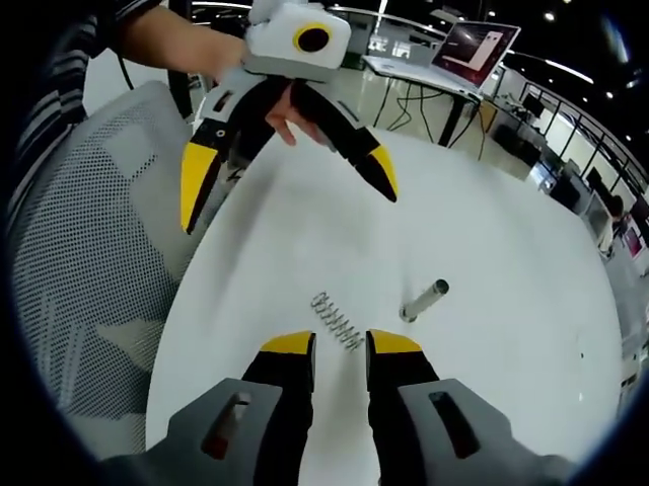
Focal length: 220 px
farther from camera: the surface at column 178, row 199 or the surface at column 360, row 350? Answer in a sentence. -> I think the surface at column 178, row 199.
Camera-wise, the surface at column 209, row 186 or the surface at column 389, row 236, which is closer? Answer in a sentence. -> The surface at column 209, row 186 is nearer.
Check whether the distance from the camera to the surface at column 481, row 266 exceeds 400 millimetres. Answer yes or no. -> no
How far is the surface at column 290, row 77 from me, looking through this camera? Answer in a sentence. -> It's about 137 millimetres away.
